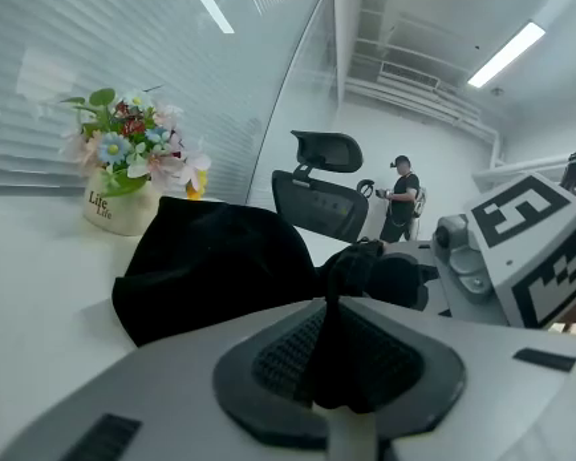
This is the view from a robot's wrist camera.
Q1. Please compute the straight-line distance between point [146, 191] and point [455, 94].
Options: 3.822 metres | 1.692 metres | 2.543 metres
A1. 3.822 metres

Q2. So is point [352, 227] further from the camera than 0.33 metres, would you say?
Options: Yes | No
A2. Yes

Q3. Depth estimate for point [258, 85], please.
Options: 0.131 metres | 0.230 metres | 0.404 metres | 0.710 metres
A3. 0.710 metres

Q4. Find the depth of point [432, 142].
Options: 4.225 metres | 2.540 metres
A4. 2.540 metres

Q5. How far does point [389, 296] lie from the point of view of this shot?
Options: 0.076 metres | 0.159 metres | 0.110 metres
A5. 0.159 metres

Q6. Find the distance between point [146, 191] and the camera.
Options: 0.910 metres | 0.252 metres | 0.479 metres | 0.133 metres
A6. 0.252 metres

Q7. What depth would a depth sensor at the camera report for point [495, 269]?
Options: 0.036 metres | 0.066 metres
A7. 0.066 metres

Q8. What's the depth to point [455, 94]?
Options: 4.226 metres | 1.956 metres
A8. 1.956 metres

